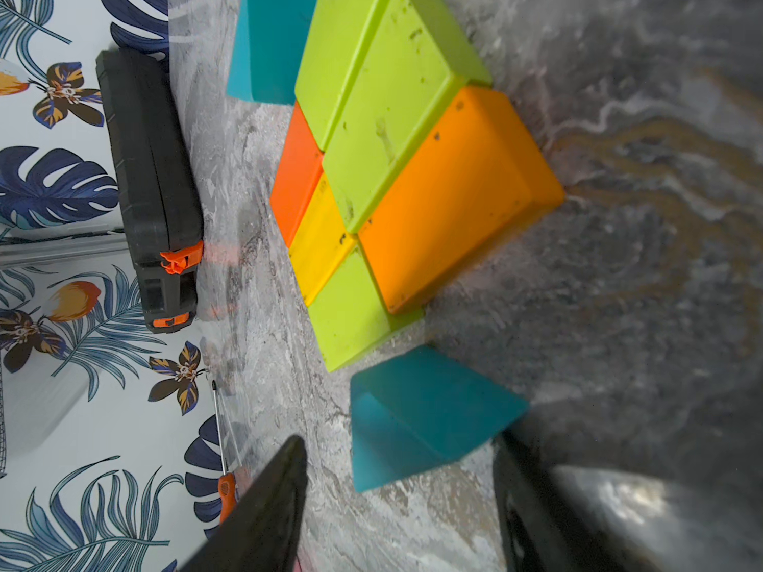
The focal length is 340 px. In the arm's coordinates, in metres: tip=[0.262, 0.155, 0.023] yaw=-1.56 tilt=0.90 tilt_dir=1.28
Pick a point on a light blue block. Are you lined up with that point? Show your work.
Light blue block: pixel (277, 5)
Going straight down, the gripper lands at: (405, 454)
Offset right in the image ≈ -0.079 m
Offset up in the image ≈ 0.128 m
Image right, in the arm's axes = (cos(yaw), sin(yaw)) = (cos(-1.56), sin(-1.56)) = (0.011, -1.000)
Image up, in the arm's axes = (-sin(yaw), cos(yaw)) = (1.000, 0.011)
Move = offset right * image right + offset up * image up = -0.079 * (0.011, -1.000) + 0.128 * (1.000, 0.011) = (0.127, 0.080) m
New position = tip + move = (0.262, 0.155) + (0.127, 0.080) = (0.389, 0.235) m
Distance to move = sqrt(0.127^2 + 0.080^2) = 0.150 m
Lined up (within 0.02 m)? 0.150 >= 0.02, so no
